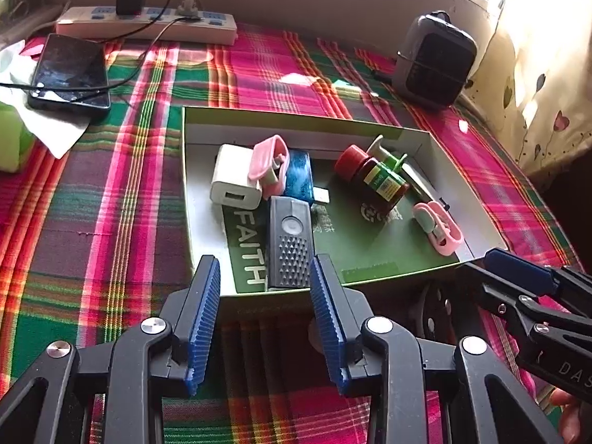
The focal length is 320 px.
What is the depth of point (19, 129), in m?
0.170
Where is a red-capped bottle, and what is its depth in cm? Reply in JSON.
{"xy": [370, 176], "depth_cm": 23.2}
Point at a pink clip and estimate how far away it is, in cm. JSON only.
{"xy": [268, 160], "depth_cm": 20.5}
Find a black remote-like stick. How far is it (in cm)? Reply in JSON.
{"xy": [289, 243], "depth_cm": 17.4}
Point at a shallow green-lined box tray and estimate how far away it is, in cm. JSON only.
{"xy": [206, 118], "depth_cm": 23.6}
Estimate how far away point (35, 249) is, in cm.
15.5
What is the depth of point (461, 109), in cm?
50.8
